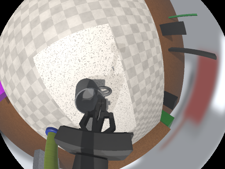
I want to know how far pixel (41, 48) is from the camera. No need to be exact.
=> approximately 16 cm
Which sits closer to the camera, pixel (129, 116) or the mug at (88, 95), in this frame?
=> the mug at (88, 95)
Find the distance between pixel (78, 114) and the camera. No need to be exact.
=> approximately 29 cm
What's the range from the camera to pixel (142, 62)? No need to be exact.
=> approximately 34 cm
